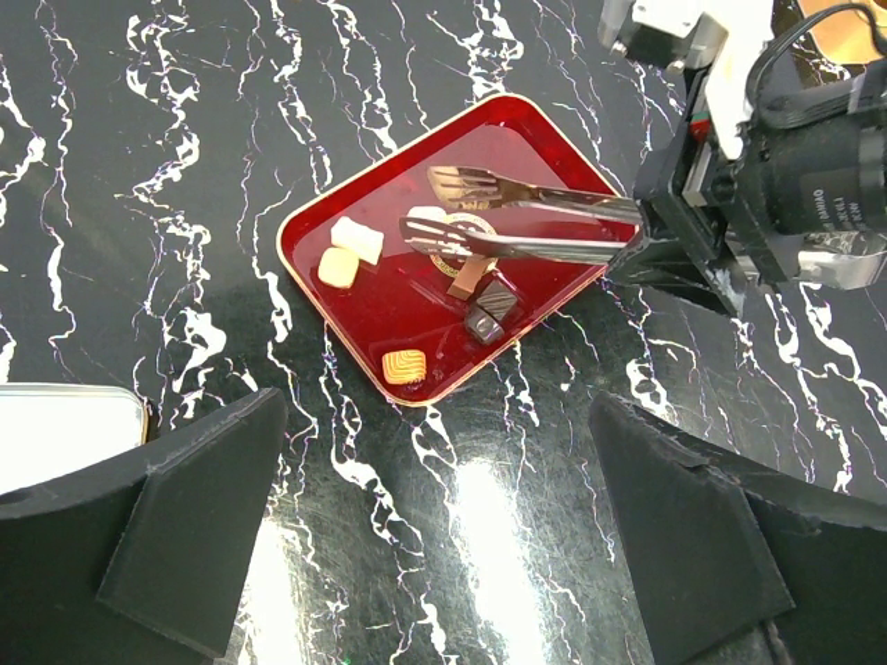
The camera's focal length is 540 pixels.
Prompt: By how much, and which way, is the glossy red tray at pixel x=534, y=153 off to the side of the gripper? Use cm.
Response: 7.3 to the right

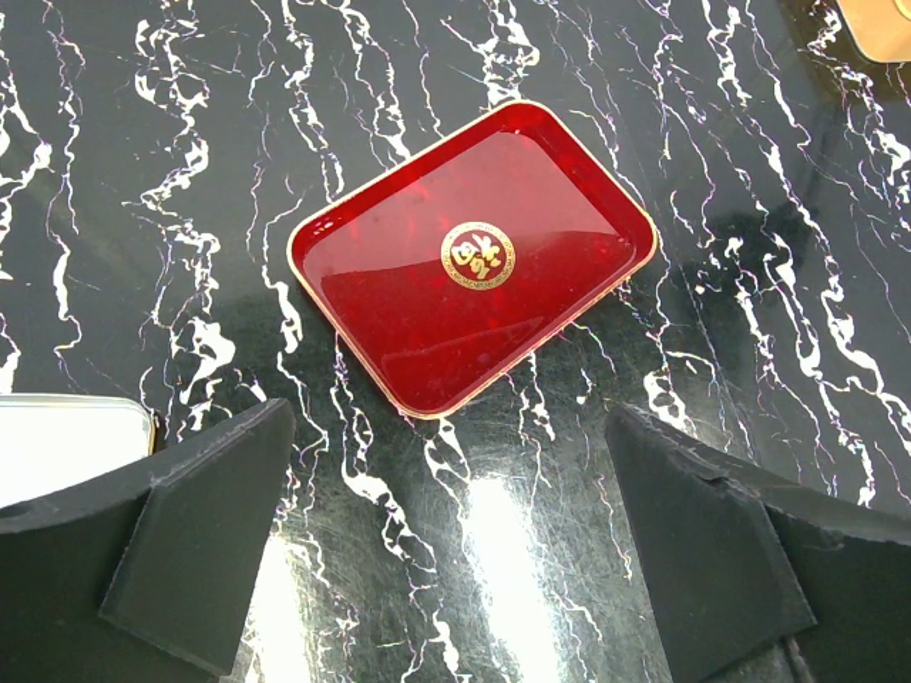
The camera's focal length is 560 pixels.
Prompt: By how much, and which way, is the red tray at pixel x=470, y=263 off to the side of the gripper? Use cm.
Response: 1.0 to the right

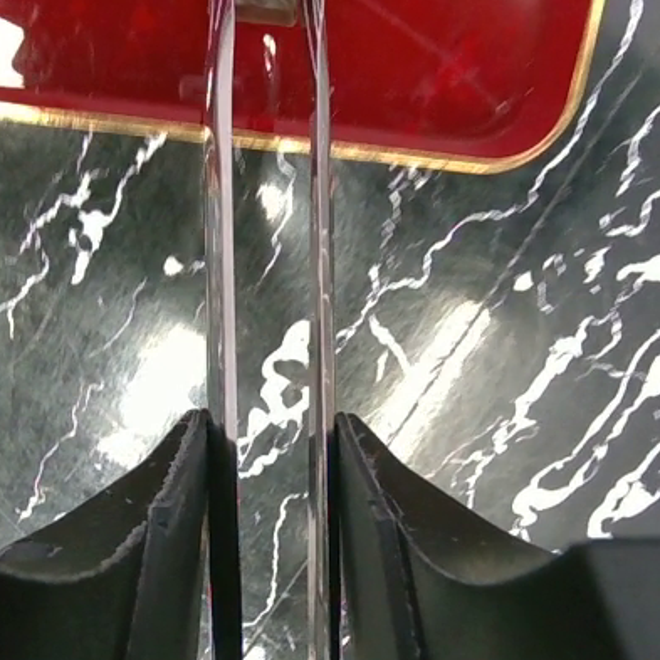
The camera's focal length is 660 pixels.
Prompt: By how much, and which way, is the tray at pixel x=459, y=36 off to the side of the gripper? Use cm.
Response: 6.4 to the right

